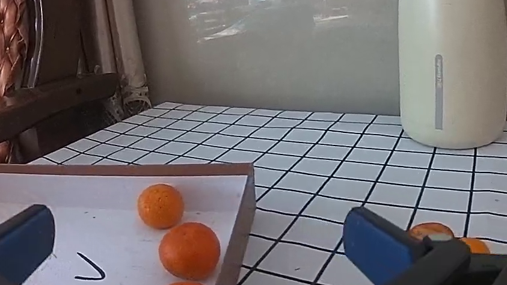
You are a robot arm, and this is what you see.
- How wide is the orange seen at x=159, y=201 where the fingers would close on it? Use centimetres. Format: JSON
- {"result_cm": 3.8}
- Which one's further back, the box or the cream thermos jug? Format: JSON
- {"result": "cream thermos jug"}
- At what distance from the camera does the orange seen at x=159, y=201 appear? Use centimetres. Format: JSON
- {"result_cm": 36.0}
